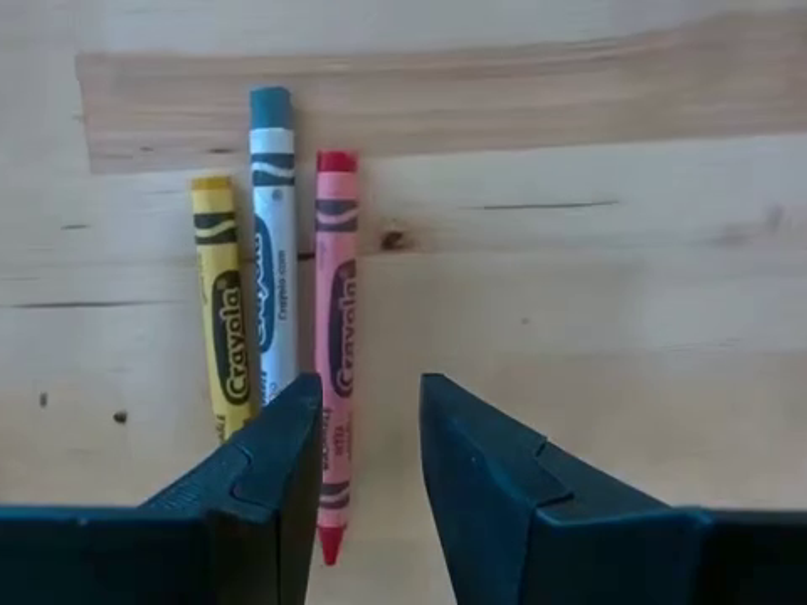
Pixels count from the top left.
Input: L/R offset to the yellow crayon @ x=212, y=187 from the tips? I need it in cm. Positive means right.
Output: -3.3
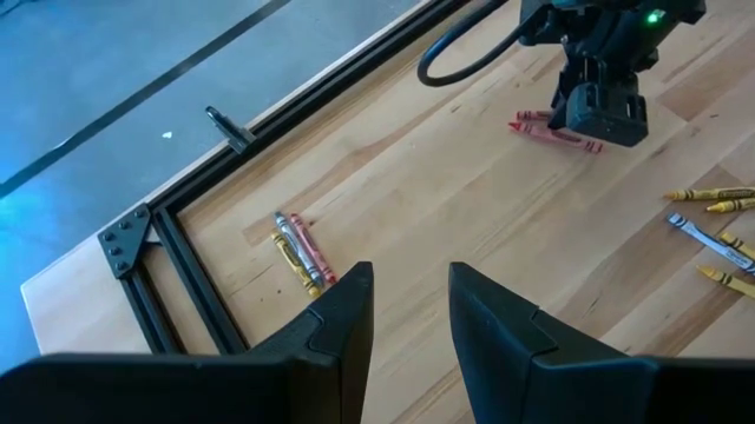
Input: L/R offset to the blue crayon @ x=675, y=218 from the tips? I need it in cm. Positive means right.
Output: 25.4
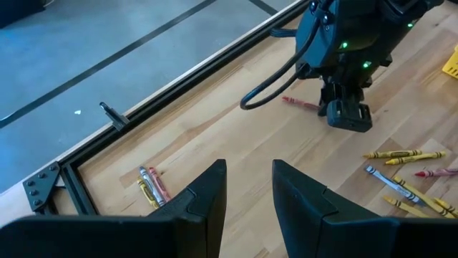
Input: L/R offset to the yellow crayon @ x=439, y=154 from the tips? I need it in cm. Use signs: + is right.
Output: 32.2
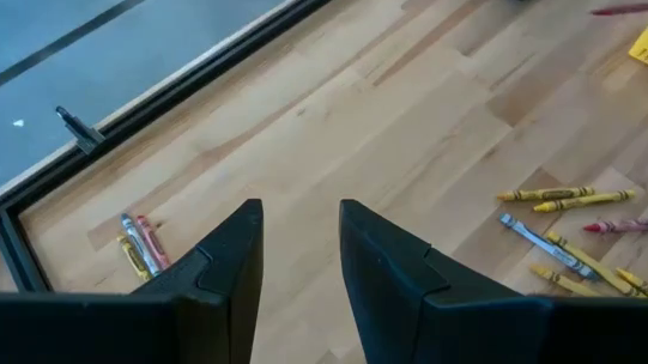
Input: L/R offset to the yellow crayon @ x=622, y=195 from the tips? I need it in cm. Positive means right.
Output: 32.2
